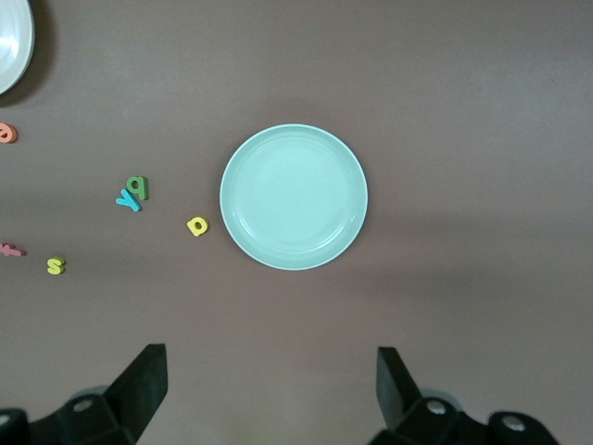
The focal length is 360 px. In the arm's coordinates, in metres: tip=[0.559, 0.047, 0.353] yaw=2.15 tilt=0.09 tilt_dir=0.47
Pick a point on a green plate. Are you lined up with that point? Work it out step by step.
Green plate: pixel (294, 197)
Spot straight below the gripper: (291, 214)
Error right in the picture ≈ 0.004 m
Error up in the picture ≈ 0.025 m
Picture right, in the arm's axes = (cos(yaw), sin(yaw)) = (cos(2.15), sin(2.15)) = (-0.547, 0.837)
Picture up, in the arm's axes = (-sin(yaw), cos(yaw)) = (-0.837, -0.547)
Move = error right × picture right + error up × picture up = 0.004 × (-0.547, 0.837) + 0.025 × (-0.837, -0.547) = (-0.023, -0.010) m
New position = tip + move = (0.559, 0.047) + (-0.023, -0.010) = (0.536, 0.037) m
Distance to move = √((-0.023)² + (-0.010)²) = 0.025 m
Lined up (within 0.02 m)? 0.025 ≥ 0.02, so no
